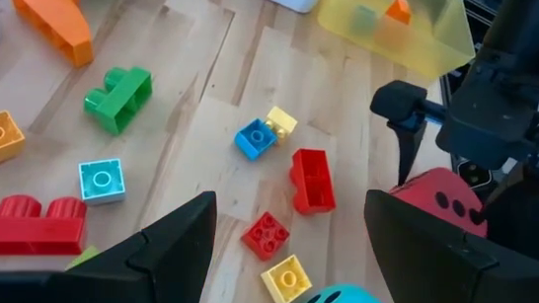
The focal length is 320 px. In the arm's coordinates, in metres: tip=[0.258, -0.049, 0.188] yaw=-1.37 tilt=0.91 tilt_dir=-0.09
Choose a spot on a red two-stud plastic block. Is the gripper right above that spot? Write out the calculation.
Red two-stud plastic block: at (13, 233)
Where the gripper would land: (196, 275)
Gap right in the picture ≈ -0.134 m
Gap up in the picture ≈ 0.017 m
Picture right, in the arm's axes = (cos(yaw), sin(yaw)) = (cos(-1.37), sin(-1.37)) = (0.199, -0.980)
Picture up, in the arm's axes = (-sin(yaw), cos(yaw)) = (0.980, 0.199)
Move = gap right * picture right + gap up * picture up = -0.134 * (0.199, -0.980) + 0.017 * (0.980, 0.199) = (-0.010, 0.135) m
Goal = tip + move = (0.258, -0.049) + (-0.010, 0.135) = (0.248, 0.086) m
Length of the move = sqrt((-0.010)^2 + 0.135^2) = 0.135 m
Lined up (within 0.02 m)? 0.135 >= 0.02, so no
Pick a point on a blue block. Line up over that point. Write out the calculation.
Blue block: at (257, 138)
Where the gripper would land: (196, 275)
Gap right in the picture ≈ 0.049 m
Gap up in the picture ≈ 0.140 m
Picture right, in the arm's axes = (cos(yaw), sin(yaw)) = (cos(-1.37), sin(-1.37)) = (0.199, -0.980)
Picture up, in the arm's axes = (-sin(yaw), cos(yaw)) = (0.980, 0.199)
Move = gap right * picture right + gap up * picture up = 0.049 * (0.199, -0.980) + 0.140 * (0.980, 0.199) = (0.147, -0.020) m
Goal = tip + move = (0.258, -0.049) + (0.147, -0.020) = (0.405, -0.069) m
Length of the move = sqrt(0.147^2 + (-0.020)^2) = 0.148 m
Lined up to begin with (within 0.02 m)? 0.148 >= 0.02, so no
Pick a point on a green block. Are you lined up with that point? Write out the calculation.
Green block: at (115, 104)
Where the gripper would land: (196, 275)
Gap right in the picture ≈ -0.094 m
Gap up in the picture ≈ 0.138 m
Picture right, in the arm's axes = (cos(yaw), sin(yaw)) = (cos(-1.37), sin(-1.37)) = (0.199, -0.980)
Picture up, in the arm's axes = (-sin(yaw), cos(yaw)) = (0.980, 0.199)
Move = gap right * picture right + gap up * picture up = -0.094 * (0.199, -0.980) + 0.138 * (0.980, 0.199) = (0.117, 0.120) m
Goal = tip + move = (0.258, -0.049) + (0.117, 0.120) = (0.375, 0.071) m
Length of the move = sqrt(0.117^2 + 0.120^2) = 0.168 m
Lined up (within 0.02 m)? 0.168 >= 0.02, so no
